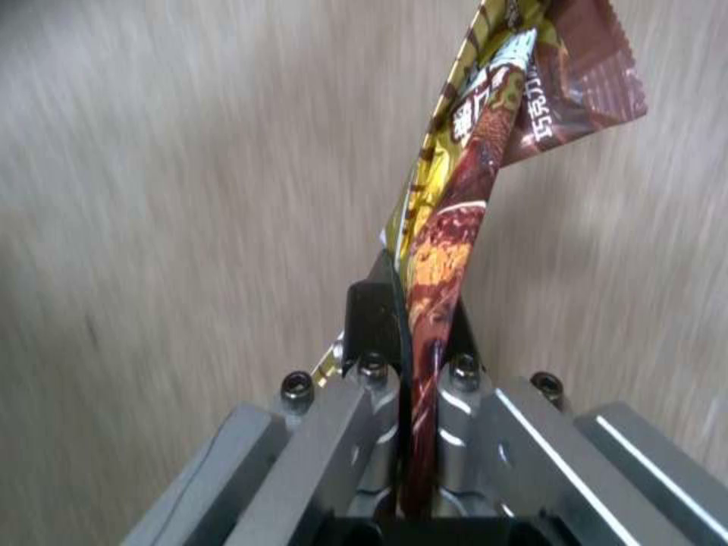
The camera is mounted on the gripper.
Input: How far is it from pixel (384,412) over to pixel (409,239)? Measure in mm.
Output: 47 millimetres
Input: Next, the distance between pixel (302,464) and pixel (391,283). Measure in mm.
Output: 64 millimetres
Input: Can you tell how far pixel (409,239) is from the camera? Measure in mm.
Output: 123 millimetres
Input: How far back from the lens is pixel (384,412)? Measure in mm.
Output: 92 millimetres
